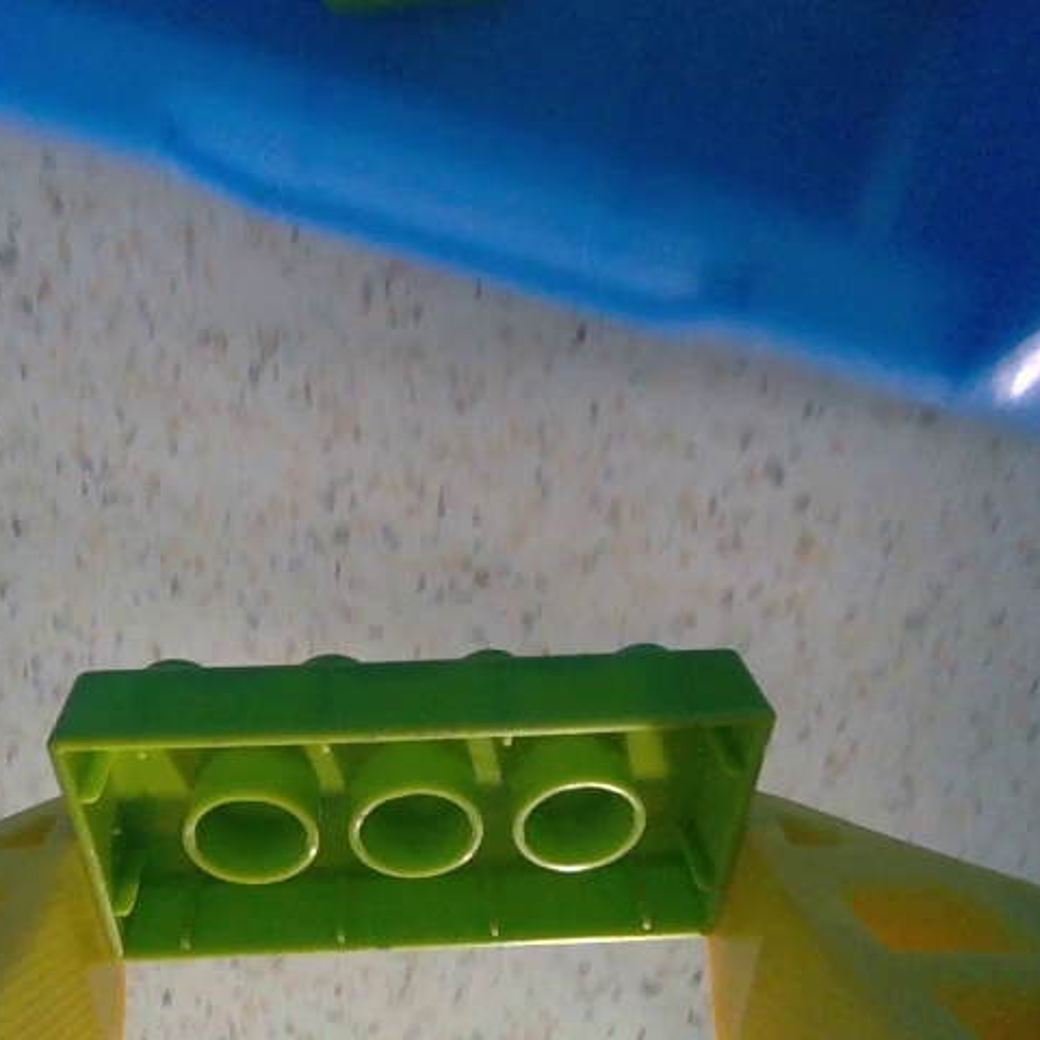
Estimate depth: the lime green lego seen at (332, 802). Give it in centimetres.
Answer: 8.4 cm
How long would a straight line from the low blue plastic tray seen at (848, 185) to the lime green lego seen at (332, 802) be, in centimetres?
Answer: 13.3 cm
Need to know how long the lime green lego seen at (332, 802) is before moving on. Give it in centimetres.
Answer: 6.1 cm
